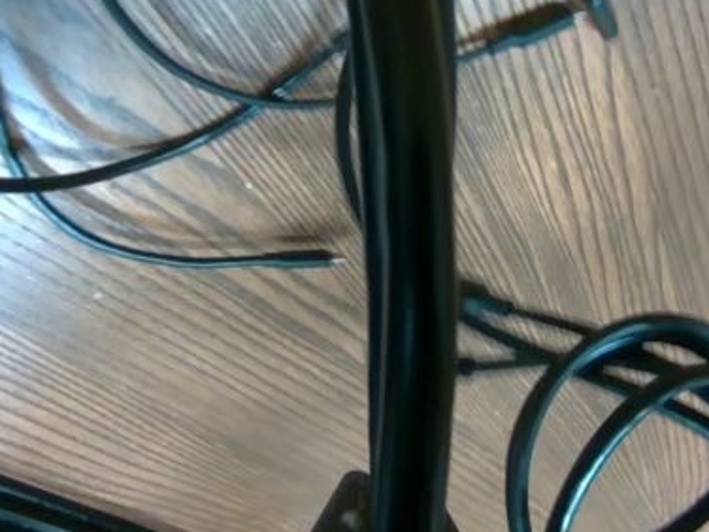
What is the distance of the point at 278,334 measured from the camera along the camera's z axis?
317 mm

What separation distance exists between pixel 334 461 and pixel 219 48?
283 millimetres

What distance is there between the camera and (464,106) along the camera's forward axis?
0.847ft

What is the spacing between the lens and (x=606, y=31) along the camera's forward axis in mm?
252

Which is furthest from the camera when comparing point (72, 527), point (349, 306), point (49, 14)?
point (72, 527)

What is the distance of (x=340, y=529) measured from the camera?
72 mm

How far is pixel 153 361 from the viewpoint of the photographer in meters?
0.307

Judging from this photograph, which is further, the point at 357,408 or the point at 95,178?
the point at 357,408

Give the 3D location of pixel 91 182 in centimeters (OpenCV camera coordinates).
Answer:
(-9.9, -3.1, 23.9)

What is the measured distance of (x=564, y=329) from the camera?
38.1 cm

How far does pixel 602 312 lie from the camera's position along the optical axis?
0.380m

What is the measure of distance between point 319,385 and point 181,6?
0.215m

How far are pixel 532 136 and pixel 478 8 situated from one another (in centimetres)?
6.9

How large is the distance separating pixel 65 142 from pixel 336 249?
0.394 ft

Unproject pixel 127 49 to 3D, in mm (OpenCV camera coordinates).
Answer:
(-75, -72, 212)

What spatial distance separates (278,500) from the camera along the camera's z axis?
42.2 centimetres

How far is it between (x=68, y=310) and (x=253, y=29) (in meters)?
0.147

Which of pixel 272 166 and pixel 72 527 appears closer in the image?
pixel 272 166

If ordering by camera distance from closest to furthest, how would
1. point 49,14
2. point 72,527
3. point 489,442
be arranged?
point 49,14, point 72,527, point 489,442

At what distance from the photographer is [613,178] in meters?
0.307

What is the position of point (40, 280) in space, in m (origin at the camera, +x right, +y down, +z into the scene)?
(-0.129, 0.006, 0.261)

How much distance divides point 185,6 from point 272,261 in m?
0.116

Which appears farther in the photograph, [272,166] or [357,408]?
[357,408]
